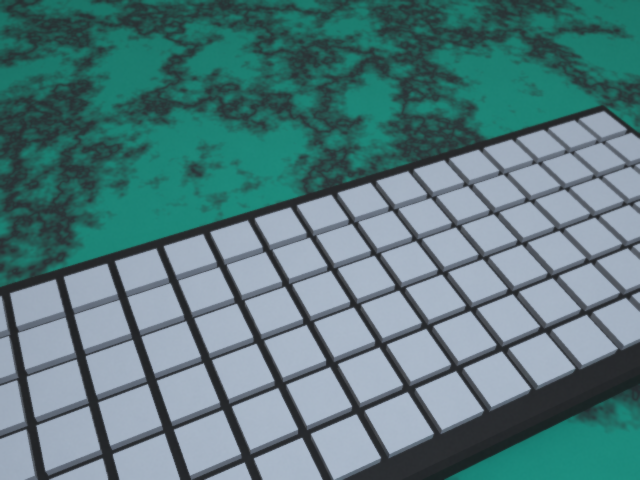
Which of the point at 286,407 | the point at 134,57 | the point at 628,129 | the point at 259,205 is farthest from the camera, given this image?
the point at 134,57

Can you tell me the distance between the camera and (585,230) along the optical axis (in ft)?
0.88

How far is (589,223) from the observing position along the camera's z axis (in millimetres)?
270

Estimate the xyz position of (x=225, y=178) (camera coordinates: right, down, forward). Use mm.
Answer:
(-45, -29, 307)

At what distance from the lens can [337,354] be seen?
8.75 inches

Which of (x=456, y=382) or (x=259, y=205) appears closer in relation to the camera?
(x=456, y=382)

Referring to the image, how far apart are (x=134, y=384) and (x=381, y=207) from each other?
0.12 metres

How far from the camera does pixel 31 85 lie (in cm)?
35.4

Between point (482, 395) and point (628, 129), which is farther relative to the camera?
point (628, 129)

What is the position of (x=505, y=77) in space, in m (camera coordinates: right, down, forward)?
(0.107, -0.093, 0.374)

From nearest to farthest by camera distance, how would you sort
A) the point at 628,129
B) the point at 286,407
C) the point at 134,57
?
the point at 286,407 → the point at 628,129 → the point at 134,57

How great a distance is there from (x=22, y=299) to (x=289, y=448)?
0.11 metres

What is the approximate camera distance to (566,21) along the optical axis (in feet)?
1.38

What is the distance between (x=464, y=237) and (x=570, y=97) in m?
0.15

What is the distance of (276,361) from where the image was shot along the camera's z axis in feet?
0.72

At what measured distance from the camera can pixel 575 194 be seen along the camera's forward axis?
0.28 metres

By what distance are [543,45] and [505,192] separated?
16.4 centimetres

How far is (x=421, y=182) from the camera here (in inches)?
11.29

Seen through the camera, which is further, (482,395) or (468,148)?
(468,148)

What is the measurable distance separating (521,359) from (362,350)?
0.179 feet

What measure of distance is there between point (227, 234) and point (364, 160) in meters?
0.09

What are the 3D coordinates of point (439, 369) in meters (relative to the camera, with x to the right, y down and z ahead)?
(0.040, 0.044, 0.220)

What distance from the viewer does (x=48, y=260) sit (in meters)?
0.27
